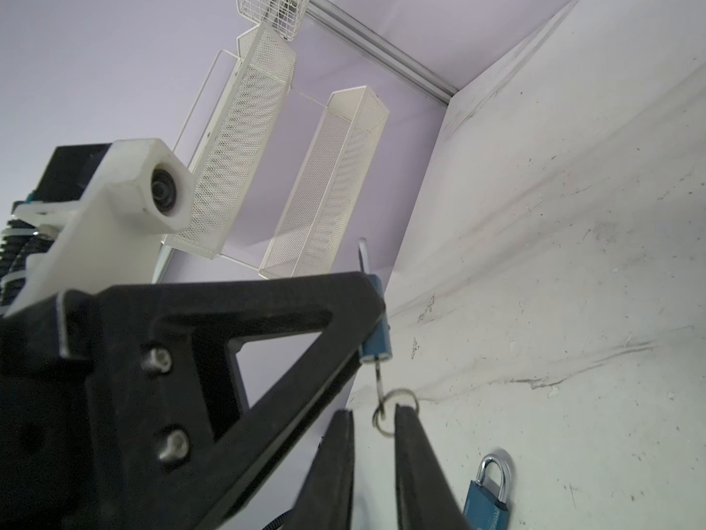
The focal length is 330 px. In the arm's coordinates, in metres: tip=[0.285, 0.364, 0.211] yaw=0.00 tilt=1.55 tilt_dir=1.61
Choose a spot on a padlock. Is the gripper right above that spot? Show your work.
Padlock: pixel (487, 514)
Going straight down, the gripper lands at: (366, 423)
Error right in the image ≈ -0.139 m (measured in the arm's xy plane; from this camera angle, the point appears right of the landing spot)
Error up in the image ≈ 0.062 m (measured in the arm's xy plane; from this camera angle, the point appears below the landing spot)
Image right, in the arm's axes = (cos(yaw), sin(yaw)) = (cos(0.00), sin(0.00)) = (1.000, 0.000)
Image up, in the arm's axes = (-sin(yaw), cos(yaw)) = (0.000, 1.000)
Move = error right × image right + error up × image up = -0.139 × (1.000, 0.000) + 0.062 × (0.000, 1.000) = (-0.139, 0.062) m
Target = tip + move = (0.285, 0.364) + (-0.139, 0.062) = (0.146, 0.426) m
Length of the move = √((-0.139)² + 0.062²) = 0.152 m
Lined up (within 0.02 m)? 0.152 ≥ 0.02, so no
